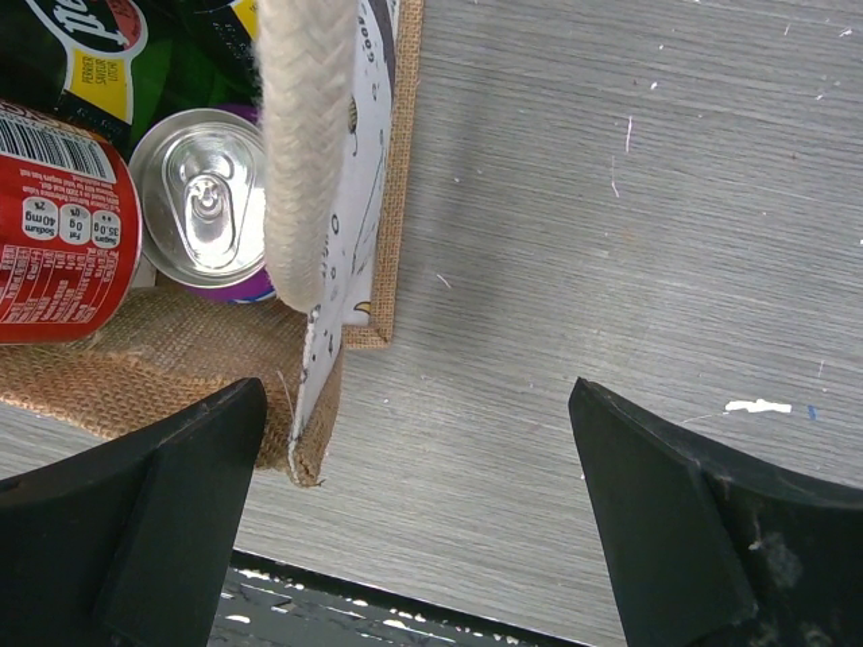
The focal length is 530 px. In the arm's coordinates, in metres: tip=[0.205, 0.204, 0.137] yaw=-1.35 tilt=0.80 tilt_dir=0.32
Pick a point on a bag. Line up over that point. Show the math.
Bag: pixel (171, 347)
Going straight down, the gripper lands at: (445, 345)
Error right in the picture ≈ -0.081 m
Error up in the picture ≈ 0.011 m
Picture right, in the arm's axes = (cos(yaw), sin(yaw)) = (cos(-1.35), sin(-1.35)) = (0.219, -0.976)
Picture up, in the arm's axes = (-sin(yaw), cos(yaw)) = (0.976, 0.219)
Move = error right × picture right + error up × picture up = -0.081 × (0.219, -0.976) + 0.011 × (0.976, 0.219) = (-0.007, 0.081) m
New position = tip + move = (0.205, 0.204) + (-0.007, 0.081) = (0.198, 0.285) m
Length of the move = √((-0.007)² + 0.081²) = 0.081 m
Lined up to begin with (within 0.02 m)? 0.081 ≥ 0.02, so no
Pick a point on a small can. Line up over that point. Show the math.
Small can: pixel (70, 214)
Going straight down, the gripper lands at: (445, 345)
Error right in the picture ≈ -0.089 m
Error up in the picture ≈ 0.049 m
Picture right, in the arm's axes = (cos(yaw), sin(yaw)) = (cos(-1.35), sin(-1.35)) = (0.219, -0.976)
Picture up, in the arm's axes = (-sin(yaw), cos(yaw)) = (0.976, 0.219)
Move = error right × picture right + error up × picture up = -0.089 × (0.219, -0.976) + 0.049 × (0.976, 0.219) = (0.028, 0.098) m
New position = tip + move = (0.205, 0.204) + (0.028, 0.098) = (0.233, 0.302) m
Length of the move = √(0.028² + 0.098²) = 0.102 m
Lined up to begin with (within 0.02 m)? 0.102 ≥ 0.02, so no
